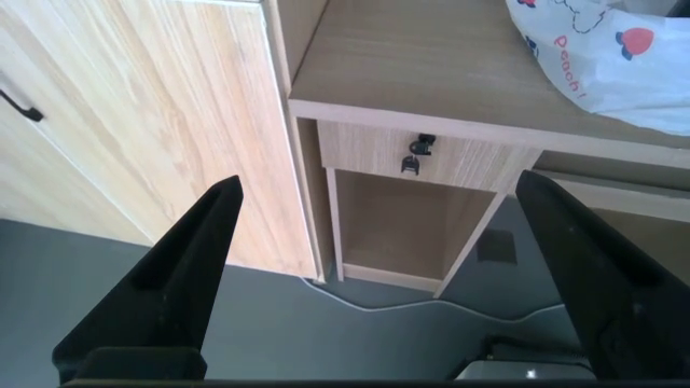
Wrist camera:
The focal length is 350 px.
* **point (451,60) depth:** 0.453 meters
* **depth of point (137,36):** 0.390 meters
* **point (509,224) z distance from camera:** 1.083 meters
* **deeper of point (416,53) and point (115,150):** point (115,150)
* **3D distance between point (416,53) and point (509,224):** 0.792 meters
